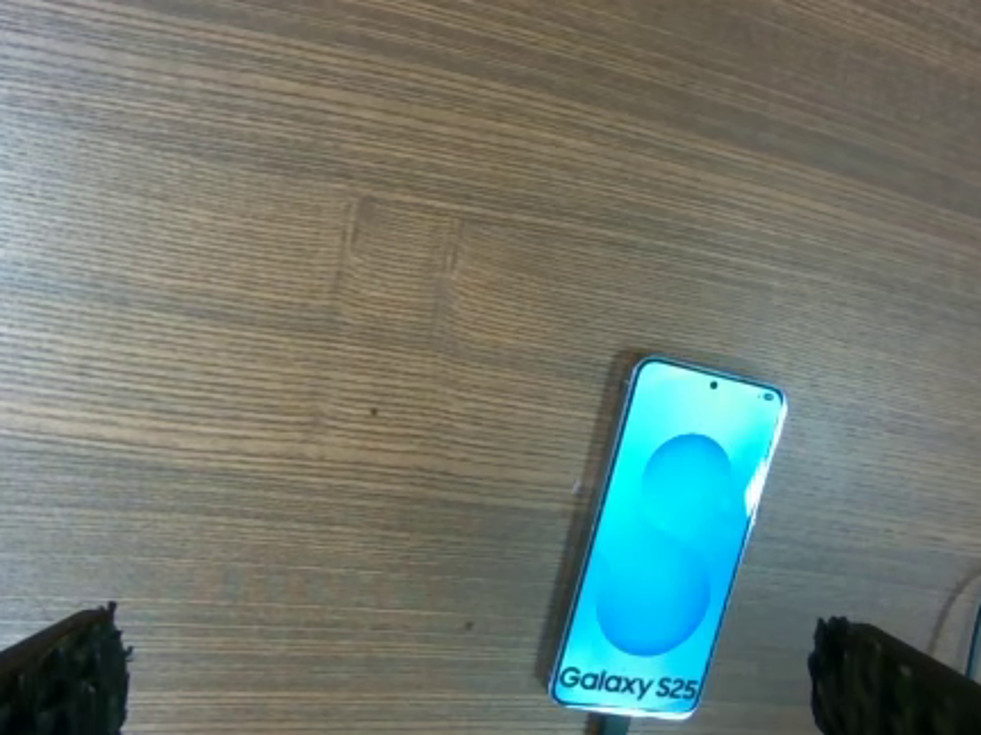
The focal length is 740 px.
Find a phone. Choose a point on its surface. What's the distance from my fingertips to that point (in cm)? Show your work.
Where the fingertips would meet: at (476, 657), depth ≈ 9.5 cm
Phone: at (702, 419), depth ≈ 29.4 cm
Ahead = object depth − fingertip depth = 29.4 − 9.5 = 19.9 cm
Right of the fingertips ≈ 8.8 cm
Down from the fingertips ≈ -2.4 cm
Straight-line distance = √(ahead² + right² + down²) = √(19.9² + 8.8² + (-2.4)²) = 21.9 cm
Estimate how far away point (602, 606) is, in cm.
29.7
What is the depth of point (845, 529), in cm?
33.3
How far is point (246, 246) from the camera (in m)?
0.25
